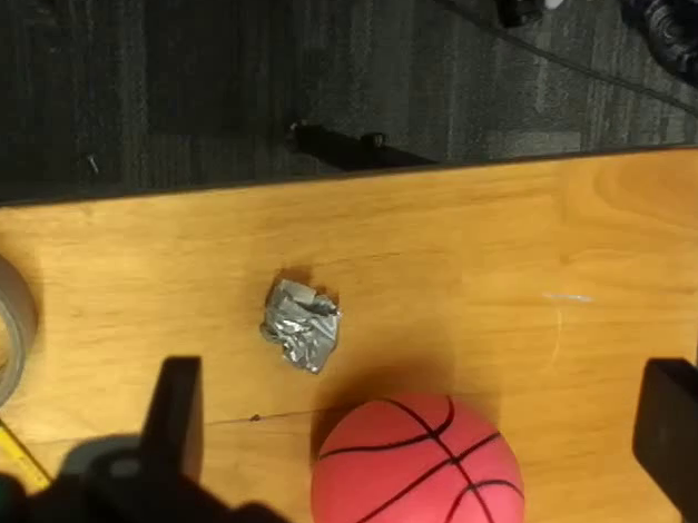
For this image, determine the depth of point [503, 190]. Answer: 49.1 cm
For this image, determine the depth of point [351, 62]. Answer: 139.5 cm
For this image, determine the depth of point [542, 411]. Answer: 54.0 cm
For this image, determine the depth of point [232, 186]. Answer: 46.2 cm
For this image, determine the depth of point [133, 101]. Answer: 135.0 cm
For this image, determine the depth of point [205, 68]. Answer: 135.8 cm
